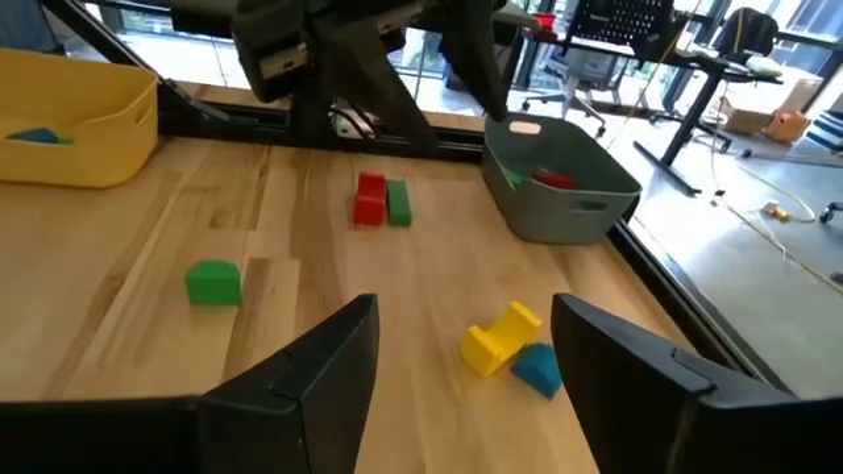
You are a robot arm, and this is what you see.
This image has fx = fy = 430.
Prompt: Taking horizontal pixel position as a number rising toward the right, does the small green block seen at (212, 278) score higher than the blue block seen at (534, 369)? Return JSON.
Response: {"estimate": "no"}

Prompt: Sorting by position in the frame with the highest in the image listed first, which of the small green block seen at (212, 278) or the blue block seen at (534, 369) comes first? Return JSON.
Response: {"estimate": "the small green block"}

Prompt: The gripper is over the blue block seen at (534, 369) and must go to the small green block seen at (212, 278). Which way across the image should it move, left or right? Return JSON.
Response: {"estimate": "left"}

